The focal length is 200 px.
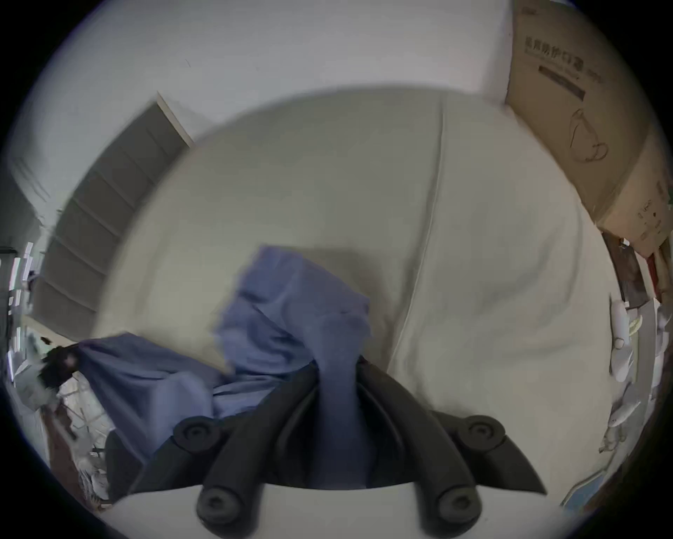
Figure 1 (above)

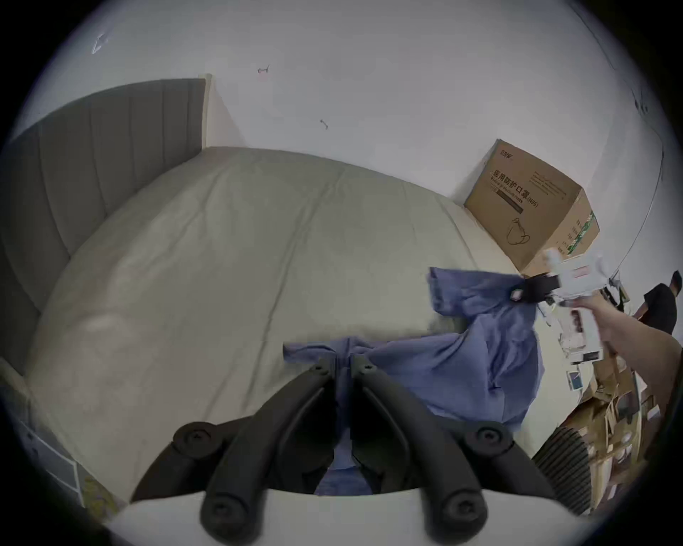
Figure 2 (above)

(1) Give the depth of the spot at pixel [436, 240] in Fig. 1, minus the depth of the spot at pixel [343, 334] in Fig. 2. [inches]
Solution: -2.5 inches
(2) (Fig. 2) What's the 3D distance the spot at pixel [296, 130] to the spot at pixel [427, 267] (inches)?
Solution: roughly 32.8 inches
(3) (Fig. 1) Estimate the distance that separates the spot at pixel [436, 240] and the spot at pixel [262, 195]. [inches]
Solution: roughly 11.4 inches
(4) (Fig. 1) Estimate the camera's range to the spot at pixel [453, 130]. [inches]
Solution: roughly 12.1 inches
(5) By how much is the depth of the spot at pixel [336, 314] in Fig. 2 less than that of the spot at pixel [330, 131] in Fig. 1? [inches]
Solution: 3.4 inches
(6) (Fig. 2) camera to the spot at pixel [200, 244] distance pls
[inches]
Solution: roughly 12.3 inches
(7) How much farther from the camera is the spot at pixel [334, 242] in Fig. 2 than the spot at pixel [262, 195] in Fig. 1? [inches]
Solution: 3.5 inches
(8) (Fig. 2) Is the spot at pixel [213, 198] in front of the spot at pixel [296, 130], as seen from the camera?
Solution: yes
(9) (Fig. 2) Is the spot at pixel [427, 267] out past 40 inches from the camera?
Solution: no
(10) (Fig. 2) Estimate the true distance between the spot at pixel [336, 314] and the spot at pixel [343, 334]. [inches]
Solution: roughly 1.3 inches
